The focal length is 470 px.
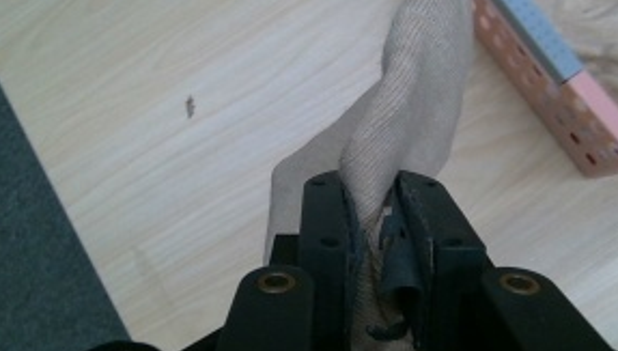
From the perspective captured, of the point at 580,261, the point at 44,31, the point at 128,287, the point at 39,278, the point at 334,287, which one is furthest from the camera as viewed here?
the point at 39,278

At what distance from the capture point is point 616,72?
0.250 metres

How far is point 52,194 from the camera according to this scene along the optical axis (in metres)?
1.025

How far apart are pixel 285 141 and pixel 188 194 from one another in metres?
0.075

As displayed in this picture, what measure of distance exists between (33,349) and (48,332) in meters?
0.047

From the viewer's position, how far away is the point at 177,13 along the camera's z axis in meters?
0.345

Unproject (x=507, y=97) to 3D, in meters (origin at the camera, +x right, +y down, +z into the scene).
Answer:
(0.132, -0.051, 0.306)

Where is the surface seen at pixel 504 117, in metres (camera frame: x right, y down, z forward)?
(0.130, -0.038, 0.304)

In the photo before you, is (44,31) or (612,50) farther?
(44,31)

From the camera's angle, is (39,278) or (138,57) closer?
(138,57)

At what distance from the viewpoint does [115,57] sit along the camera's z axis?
345 millimetres

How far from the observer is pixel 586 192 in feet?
0.952

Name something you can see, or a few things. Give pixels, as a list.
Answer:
- sock (416, 104)

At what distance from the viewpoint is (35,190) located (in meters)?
1.034

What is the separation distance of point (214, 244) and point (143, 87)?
0.124 m

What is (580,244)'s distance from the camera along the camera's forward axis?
0.938 ft

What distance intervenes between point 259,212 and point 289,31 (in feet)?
0.422

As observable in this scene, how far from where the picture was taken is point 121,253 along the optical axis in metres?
0.320
